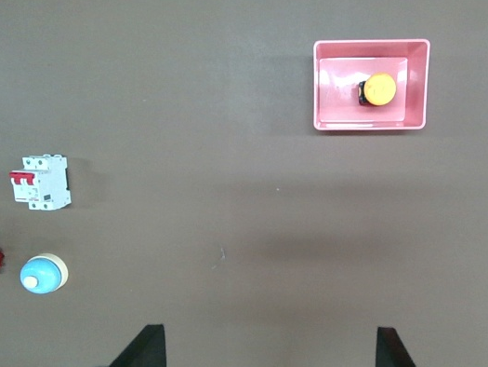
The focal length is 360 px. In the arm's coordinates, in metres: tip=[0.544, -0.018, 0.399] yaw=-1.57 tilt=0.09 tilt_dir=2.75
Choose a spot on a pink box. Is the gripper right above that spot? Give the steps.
Pink box: at (344, 63)
Where the gripper would land: (296, 193)
Gap right in the image ≈ 0.069 m
Gap up in the image ≈ 0.188 m
Image right, in the arm's axes = (cos(yaw), sin(yaw)) = (cos(-1.57), sin(-1.57)) = (0.001, -1.000)
Image up, in the arm's axes = (-sin(yaw), cos(yaw)) = (1.000, 0.001)
Move = gap right * image right + gap up * image up = 0.069 * (0.001, -1.000) + 0.188 * (1.000, 0.001) = (0.188, -0.069) m
New position = tip + move = (0.544, -0.018) + (0.188, -0.069) = (0.732, -0.087) m
Length of the move = sqrt(0.188^2 + (-0.069)^2) = 0.200 m
Lined up (within 0.02 m)? 0.200 >= 0.02, so no
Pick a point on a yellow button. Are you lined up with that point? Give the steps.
Yellow button: at (379, 88)
Where the gripper would land: (296, 193)
Gap right in the image ≈ 0.104 m
Gap up in the image ≈ 0.145 m
Image right, in the arm's axes = (cos(yaw), sin(yaw)) = (cos(-1.57), sin(-1.57)) = (0.001, -1.000)
Image up, in the arm's axes = (-sin(yaw), cos(yaw)) = (1.000, 0.001)
Move = gap right * image right + gap up * image up = 0.104 * (0.001, -1.000) + 0.145 * (1.000, 0.001) = (0.145, -0.104) m
New position = tip + move = (0.544, -0.018) + (0.145, -0.104) = (0.689, -0.122) m
Length of the move = sqrt(0.145^2 + (-0.104)^2) = 0.178 m
Lined up (within 0.02 m)? 0.178 >= 0.02, so no
